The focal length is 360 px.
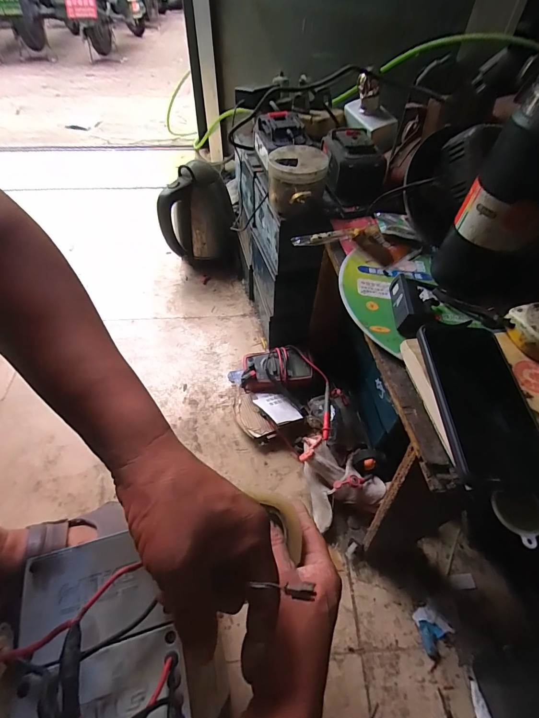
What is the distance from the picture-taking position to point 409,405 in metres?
0.352

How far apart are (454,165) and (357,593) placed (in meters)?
0.578

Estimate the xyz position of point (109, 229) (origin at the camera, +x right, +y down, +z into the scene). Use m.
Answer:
(-0.562, -0.454, 1.258)

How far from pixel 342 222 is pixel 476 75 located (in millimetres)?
328

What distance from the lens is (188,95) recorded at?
2036 millimetres

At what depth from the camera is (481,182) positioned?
0.368m

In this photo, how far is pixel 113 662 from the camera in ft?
0.819

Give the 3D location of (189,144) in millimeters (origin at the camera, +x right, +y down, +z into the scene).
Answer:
(-298, -799, 1337)

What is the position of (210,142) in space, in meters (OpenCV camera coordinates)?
(-0.181, -0.669, 1.104)

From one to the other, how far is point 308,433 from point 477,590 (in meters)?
0.325

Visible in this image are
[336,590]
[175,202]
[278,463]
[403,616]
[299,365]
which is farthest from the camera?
[175,202]

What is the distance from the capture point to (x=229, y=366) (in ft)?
2.390

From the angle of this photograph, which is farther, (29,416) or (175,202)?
(175,202)

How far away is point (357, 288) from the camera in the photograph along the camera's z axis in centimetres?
43.9

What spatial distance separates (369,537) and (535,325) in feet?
1.081

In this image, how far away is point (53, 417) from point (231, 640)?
0.472 meters

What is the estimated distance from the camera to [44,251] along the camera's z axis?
0.270 m

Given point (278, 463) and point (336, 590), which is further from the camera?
point (278, 463)

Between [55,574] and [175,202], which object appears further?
[175,202]

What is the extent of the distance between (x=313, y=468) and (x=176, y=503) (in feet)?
1.246

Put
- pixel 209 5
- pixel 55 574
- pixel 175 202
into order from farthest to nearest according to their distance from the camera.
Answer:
pixel 209 5 > pixel 175 202 > pixel 55 574

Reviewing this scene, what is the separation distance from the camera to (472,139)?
0.424m

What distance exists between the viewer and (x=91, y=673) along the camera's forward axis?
24.5 cm
